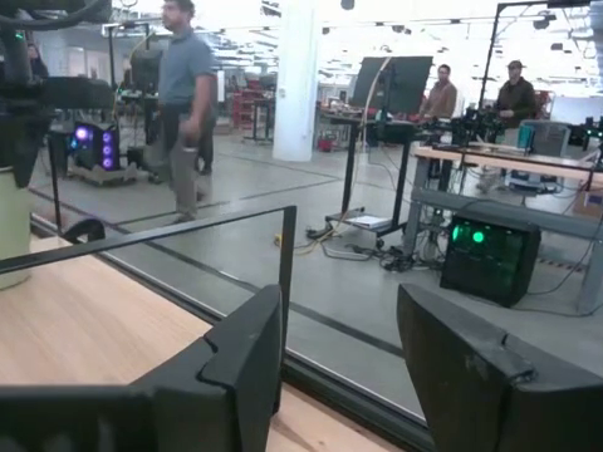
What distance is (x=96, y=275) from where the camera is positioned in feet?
1.483

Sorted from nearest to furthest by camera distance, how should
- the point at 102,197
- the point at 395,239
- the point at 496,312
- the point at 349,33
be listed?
the point at 496,312 < the point at 395,239 < the point at 102,197 < the point at 349,33

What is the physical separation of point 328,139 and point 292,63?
43.67 inches

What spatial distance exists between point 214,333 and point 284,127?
4804 mm

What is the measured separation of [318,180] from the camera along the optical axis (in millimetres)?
4693

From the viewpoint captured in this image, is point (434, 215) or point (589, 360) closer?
point (589, 360)

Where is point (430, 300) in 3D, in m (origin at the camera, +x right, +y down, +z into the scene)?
(0.029, 0.017, 0.091)

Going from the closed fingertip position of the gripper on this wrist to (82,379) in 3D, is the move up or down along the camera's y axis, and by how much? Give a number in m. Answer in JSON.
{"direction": "down", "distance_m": 0.092}

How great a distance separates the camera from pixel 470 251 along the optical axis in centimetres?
252.9

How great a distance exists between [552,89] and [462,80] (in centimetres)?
80.5

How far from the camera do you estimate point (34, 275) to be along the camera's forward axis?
44.1 centimetres

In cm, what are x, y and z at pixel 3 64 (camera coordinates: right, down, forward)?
(-24.6, -13.3, 33.4)

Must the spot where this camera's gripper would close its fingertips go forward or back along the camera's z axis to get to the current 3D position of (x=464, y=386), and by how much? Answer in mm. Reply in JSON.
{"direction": "back", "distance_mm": 39}

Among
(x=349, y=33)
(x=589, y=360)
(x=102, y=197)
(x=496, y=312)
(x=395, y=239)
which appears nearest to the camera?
(x=589, y=360)

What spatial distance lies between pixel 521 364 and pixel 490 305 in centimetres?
261.2

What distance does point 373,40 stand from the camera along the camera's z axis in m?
4.418

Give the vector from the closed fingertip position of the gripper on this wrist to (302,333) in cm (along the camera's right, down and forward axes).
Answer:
(-0.7, 50.5, 188.7)

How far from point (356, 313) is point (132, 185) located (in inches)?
116.57

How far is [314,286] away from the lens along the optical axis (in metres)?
2.489

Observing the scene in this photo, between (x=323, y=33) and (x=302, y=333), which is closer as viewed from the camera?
(x=302, y=333)

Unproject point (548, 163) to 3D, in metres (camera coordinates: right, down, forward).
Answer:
(1.315, -0.331, 2.170)

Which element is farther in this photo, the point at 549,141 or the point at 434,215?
the point at 434,215

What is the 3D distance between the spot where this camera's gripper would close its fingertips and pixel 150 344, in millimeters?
277

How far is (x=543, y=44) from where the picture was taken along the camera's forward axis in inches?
145.99

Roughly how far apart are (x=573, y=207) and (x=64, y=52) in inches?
183.97

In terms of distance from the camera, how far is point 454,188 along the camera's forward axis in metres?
3.111

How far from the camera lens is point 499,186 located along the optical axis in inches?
121.25
